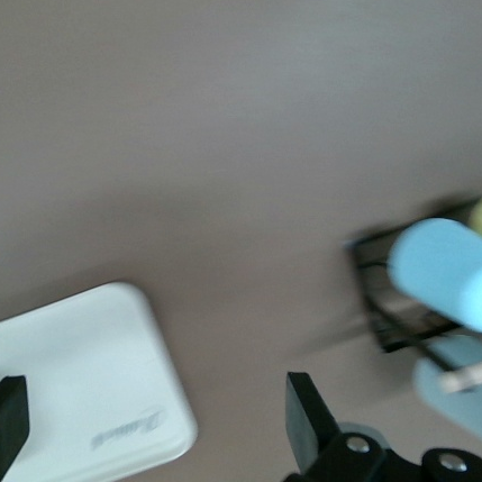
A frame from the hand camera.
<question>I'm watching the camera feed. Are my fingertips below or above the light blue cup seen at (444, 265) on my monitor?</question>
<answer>below</answer>
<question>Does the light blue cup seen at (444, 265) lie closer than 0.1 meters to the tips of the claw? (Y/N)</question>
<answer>N</answer>
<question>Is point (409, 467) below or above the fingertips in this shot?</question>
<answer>below</answer>
